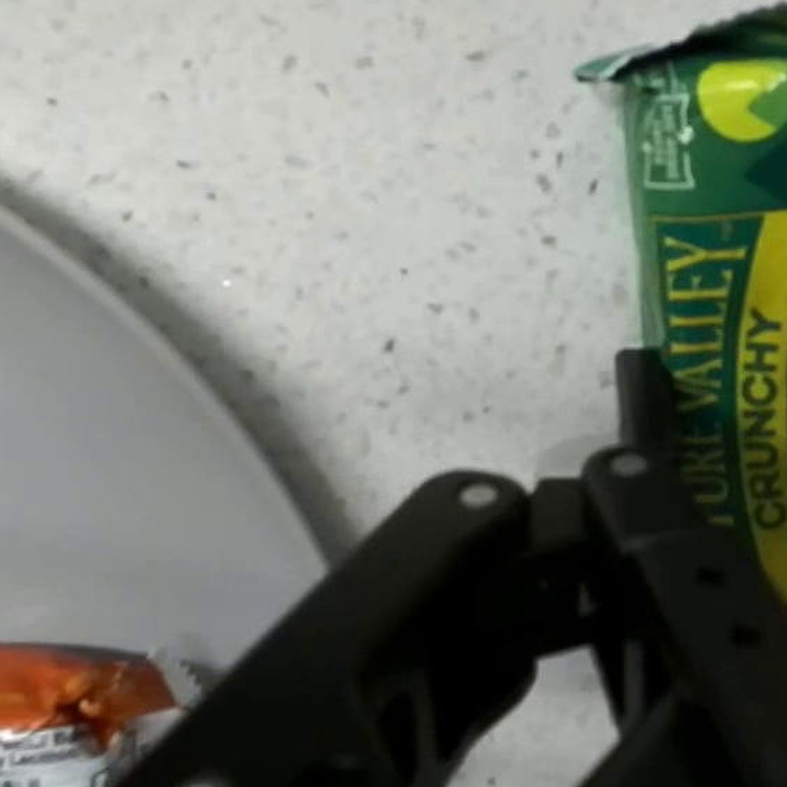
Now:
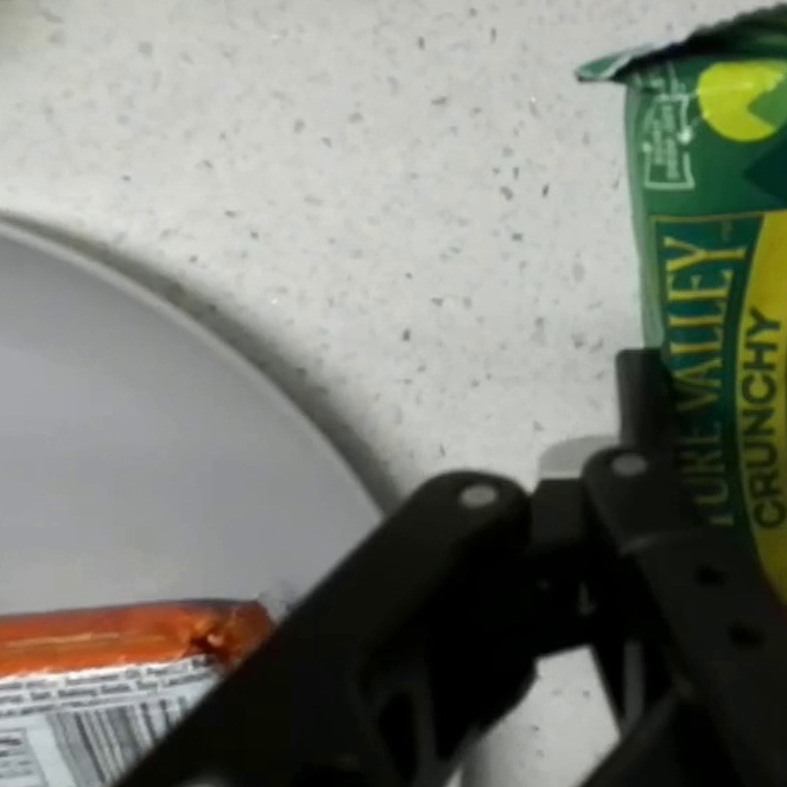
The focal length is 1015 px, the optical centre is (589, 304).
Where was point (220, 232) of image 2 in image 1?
[167, 187]
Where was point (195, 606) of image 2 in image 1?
[69, 657]
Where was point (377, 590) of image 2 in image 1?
on the gripper
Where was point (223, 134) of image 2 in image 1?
[188, 60]
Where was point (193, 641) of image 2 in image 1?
[60, 707]
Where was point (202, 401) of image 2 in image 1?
[114, 399]
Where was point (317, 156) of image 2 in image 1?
[307, 105]
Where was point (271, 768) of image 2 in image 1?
on the gripper
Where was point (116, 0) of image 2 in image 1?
out of view
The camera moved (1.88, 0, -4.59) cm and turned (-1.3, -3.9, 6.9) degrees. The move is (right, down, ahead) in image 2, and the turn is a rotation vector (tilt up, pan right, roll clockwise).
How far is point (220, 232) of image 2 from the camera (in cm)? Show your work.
Match in image 1: (167, 187)
Lens distortion: small
Without the rotation = (167, 187) rotated by (1.3, 3.9, -6.9) degrees = (233, 213)
Shift in y = 213 - 232 = -19 px
Pixels from centre = 213 - 304 = -91 px
Depth = (focal length * move down - pixels from centre * move ahead) / shift = (1015 * 0 - (-91) * (-4.59)) / (-19) = (0 - 417.69) / (-19) = -417.69 / (-19) = 22.0 cm
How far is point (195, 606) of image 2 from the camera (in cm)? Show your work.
Match in image 1: (69, 657)
Lens distortion: small
Without the rotation = (69, 657) rotated by (1.3, 3.9, -6.9) degrees = (199, 675)
Shift in y = 675 - 606 = 69 px
Pixels from centre = 675 - 304 = 371 px
Depth = (focal length * move down - pixels from centre * move ahead) / shift = (1015 * 0 - 371 * (-4.59)) / 69 = (0 - (-1702.89)) / 69 = 1702.89 / 69 = 24.7 cm
